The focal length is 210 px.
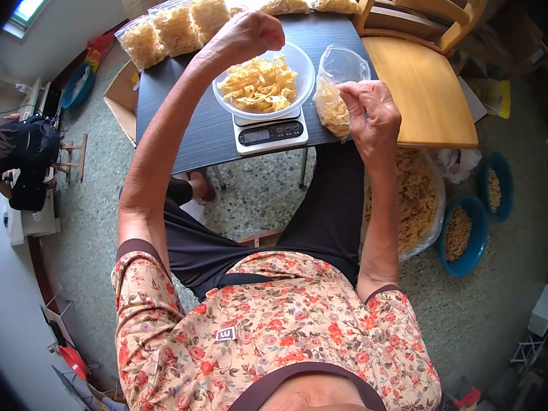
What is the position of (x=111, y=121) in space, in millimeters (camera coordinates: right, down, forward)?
(-1111, -560, 1031)

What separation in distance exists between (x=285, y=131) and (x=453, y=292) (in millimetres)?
1453

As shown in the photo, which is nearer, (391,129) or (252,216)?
(391,129)

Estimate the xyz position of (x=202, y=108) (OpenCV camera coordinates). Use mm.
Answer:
(-153, -203, 393)

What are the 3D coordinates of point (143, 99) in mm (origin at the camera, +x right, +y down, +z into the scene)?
(-341, -272, 417)

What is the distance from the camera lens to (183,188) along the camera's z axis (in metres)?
0.722

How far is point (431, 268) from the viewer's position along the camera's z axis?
2.949 ft

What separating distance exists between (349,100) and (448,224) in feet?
3.274

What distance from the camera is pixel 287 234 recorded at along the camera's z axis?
52.0cm

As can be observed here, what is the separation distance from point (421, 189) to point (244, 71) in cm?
79.8

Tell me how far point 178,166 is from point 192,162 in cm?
3.3

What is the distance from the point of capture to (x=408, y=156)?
2.347 ft

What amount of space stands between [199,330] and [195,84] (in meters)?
0.276

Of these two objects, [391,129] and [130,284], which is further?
[391,129]

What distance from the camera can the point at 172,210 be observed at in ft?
1.645

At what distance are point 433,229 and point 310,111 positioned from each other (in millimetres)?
659

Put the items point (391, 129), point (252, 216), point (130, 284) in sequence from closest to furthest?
point (130, 284), point (391, 129), point (252, 216)

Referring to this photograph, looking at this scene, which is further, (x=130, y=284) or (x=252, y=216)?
(x=252, y=216)

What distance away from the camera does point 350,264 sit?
0.439 metres

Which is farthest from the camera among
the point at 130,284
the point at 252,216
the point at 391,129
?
the point at 252,216

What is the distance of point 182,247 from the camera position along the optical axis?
463 mm

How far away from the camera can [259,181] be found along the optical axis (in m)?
0.915

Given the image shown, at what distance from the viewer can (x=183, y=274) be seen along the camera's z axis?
1.521 feet
